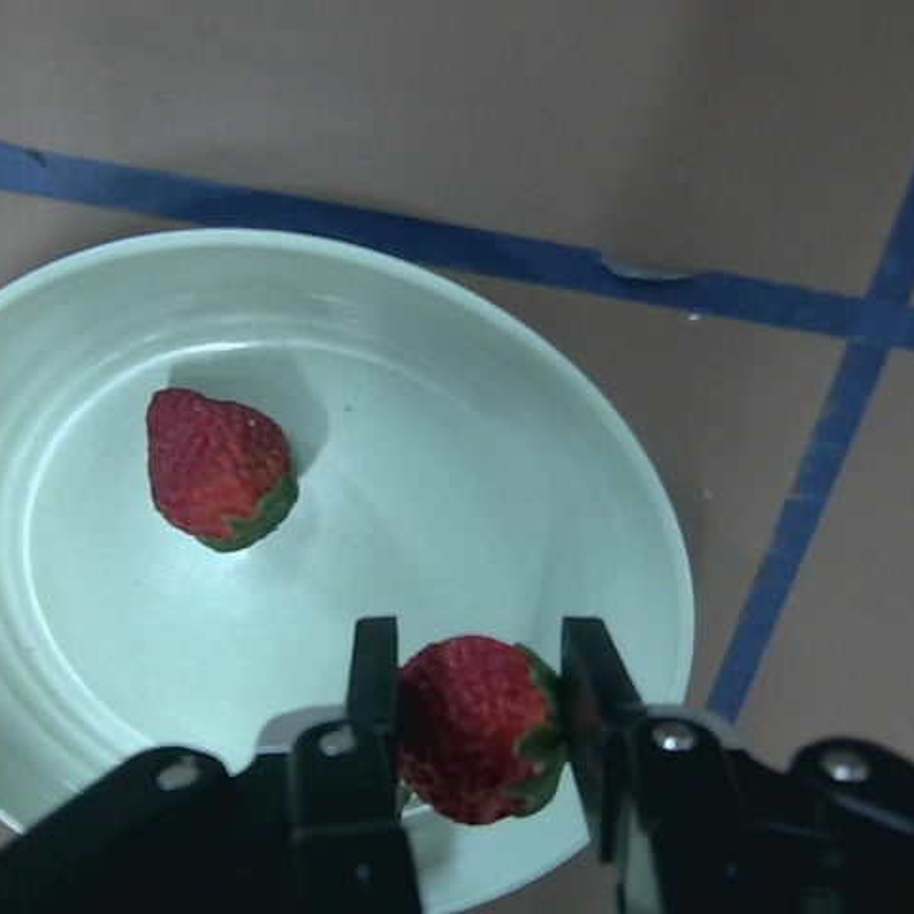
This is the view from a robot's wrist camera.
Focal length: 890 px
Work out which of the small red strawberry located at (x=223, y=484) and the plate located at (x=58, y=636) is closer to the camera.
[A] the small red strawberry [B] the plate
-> A
